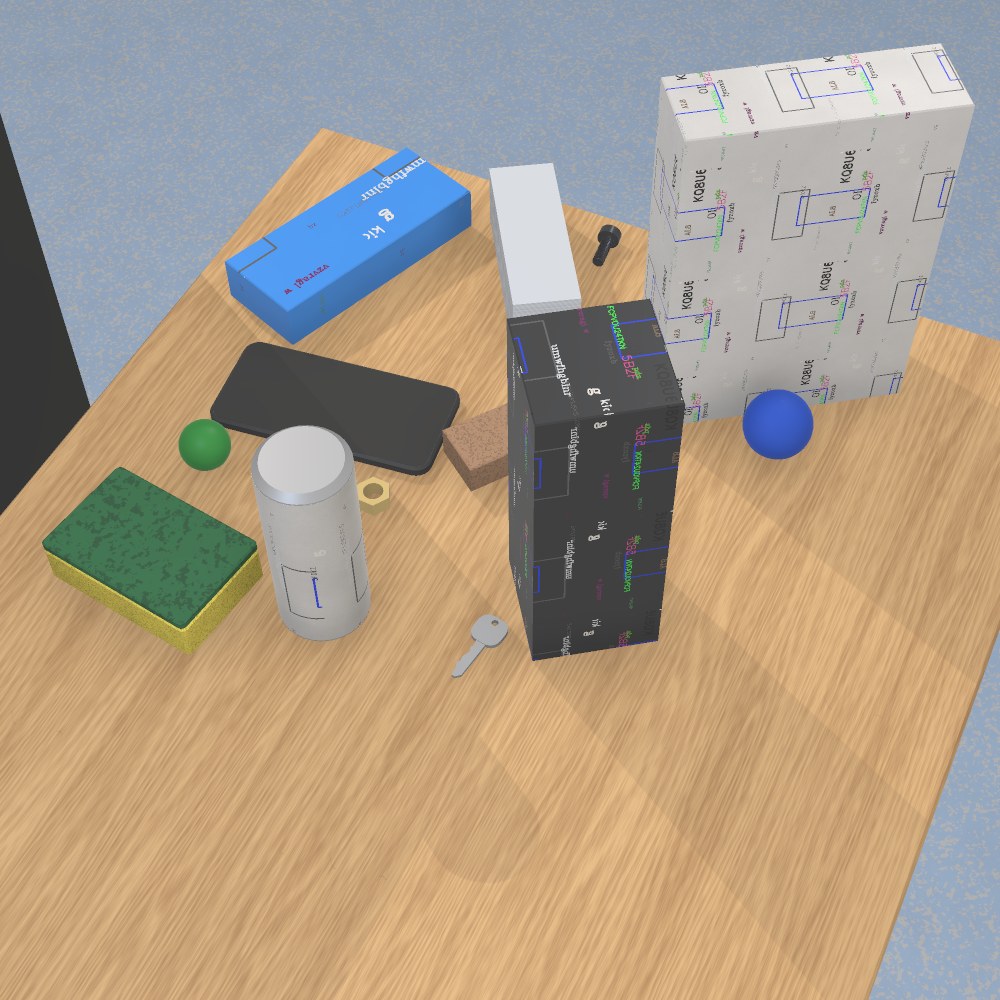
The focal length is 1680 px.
The actual distance between the ball at [204, 444] and the sponge at [154, 559] is close to 9.0 cm.
The camera is separated from the ball at [204, 444] by 101.0 cm.
The actual distance between the block at [531, 241] and the nut at [374, 488] is close to 20.0 cm.
Measured from the camera, the block at [531, 241] is 109.0 cm away.
The distance from the camera to pixel [739, 111] is 88.4 cm.
The depth of the sponge at [154, 559] is 95.2 cm.
Between the nut at [374, 488] and pixel [411, 122], the lens is nearest to the nut at [374, 488].
